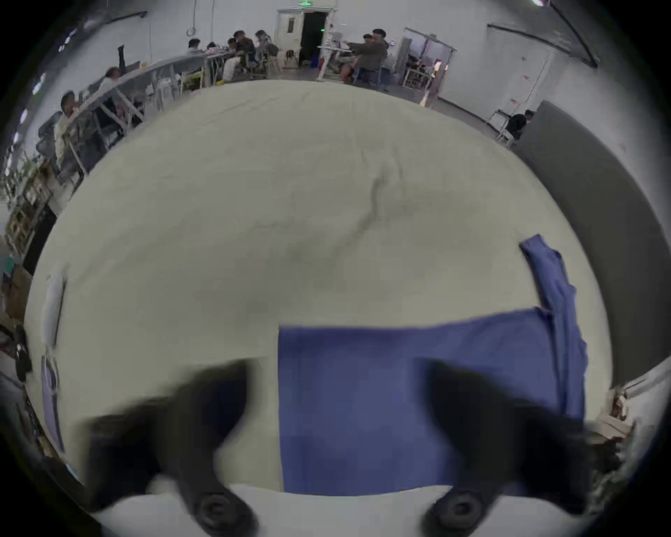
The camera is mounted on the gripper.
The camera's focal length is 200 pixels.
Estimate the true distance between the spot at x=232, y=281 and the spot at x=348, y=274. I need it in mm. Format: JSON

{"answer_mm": 109}

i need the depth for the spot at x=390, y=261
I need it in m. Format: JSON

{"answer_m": 0.203}

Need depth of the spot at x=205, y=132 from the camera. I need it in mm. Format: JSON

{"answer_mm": 304}

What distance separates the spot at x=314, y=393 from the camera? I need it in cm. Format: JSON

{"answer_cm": 13.3}

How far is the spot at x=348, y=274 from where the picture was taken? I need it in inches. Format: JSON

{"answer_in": 7.4}

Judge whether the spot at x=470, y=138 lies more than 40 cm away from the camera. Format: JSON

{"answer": true}

